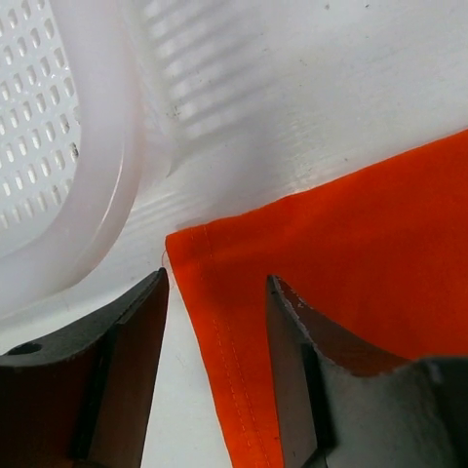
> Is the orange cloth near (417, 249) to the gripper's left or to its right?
Right.
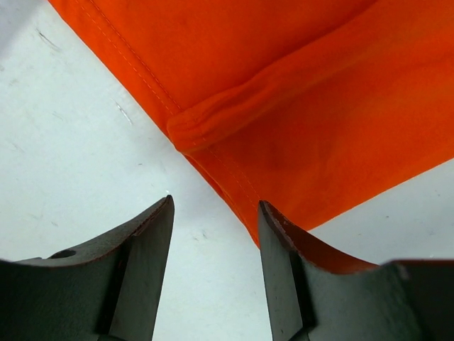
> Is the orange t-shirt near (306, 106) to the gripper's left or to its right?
Right.
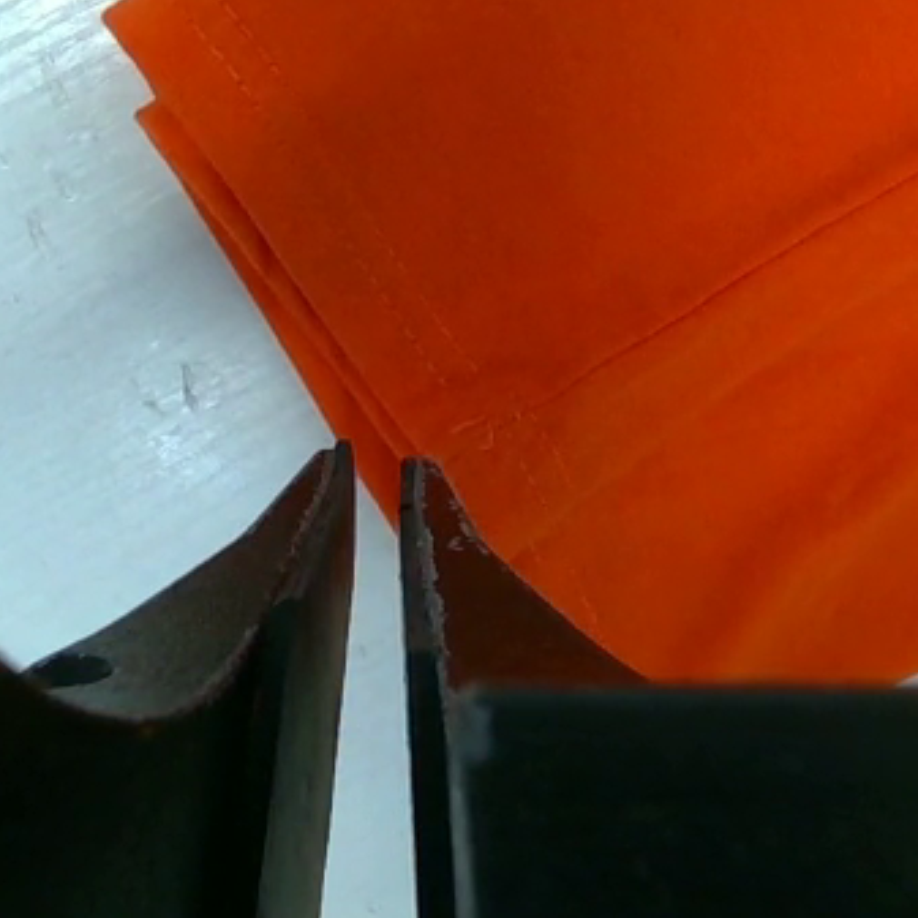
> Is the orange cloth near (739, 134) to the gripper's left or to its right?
Right.
